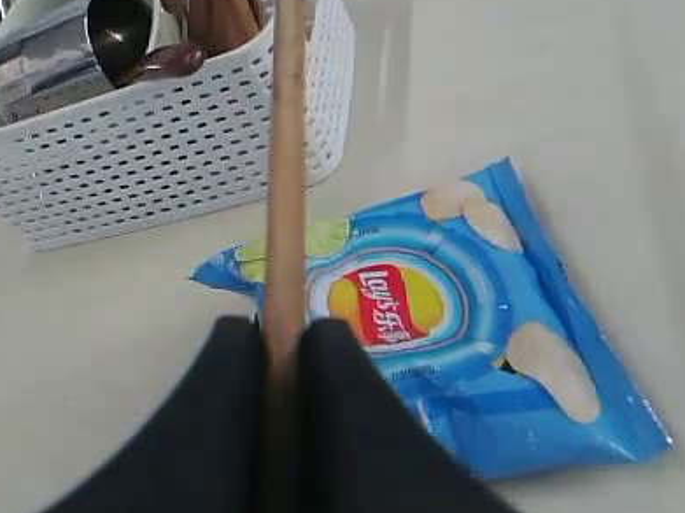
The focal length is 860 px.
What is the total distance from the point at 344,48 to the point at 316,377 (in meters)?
0.382

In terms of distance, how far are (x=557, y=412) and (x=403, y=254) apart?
78 millimetres

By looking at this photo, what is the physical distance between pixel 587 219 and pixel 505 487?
0.358 ft

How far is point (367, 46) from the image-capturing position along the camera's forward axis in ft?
1.559

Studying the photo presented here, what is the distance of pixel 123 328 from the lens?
1.343 ft

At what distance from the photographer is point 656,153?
1.143 feet

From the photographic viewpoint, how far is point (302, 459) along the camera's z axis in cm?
10.2

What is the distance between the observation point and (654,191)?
0.338 metres

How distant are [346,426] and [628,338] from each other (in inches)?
9.31

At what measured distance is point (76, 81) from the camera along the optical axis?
40.4 cm

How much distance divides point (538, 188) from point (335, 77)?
125mm

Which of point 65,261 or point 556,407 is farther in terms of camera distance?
point 65,261

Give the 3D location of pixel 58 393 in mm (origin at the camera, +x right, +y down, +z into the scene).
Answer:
(-131, 63, 400)

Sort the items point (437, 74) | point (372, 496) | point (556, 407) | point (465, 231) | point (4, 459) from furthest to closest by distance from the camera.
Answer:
point (437, 74) > point (4, 459) > point (465, 231) > point (556, 407) > point (372, 496)

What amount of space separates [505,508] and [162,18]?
0.371 m

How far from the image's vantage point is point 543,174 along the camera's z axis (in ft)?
1.196

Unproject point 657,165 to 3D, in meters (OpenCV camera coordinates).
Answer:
(0.120, -0.036, 0.344)

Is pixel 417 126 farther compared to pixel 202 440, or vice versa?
pixel 417 126

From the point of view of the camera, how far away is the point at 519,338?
0.950 ft

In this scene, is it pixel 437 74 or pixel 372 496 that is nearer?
pixel 372 496

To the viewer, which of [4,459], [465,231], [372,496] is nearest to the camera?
[372,496]

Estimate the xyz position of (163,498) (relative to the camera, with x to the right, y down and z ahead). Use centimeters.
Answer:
(-1.5, 2.0, 7.3)

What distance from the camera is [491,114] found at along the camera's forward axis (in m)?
0.400
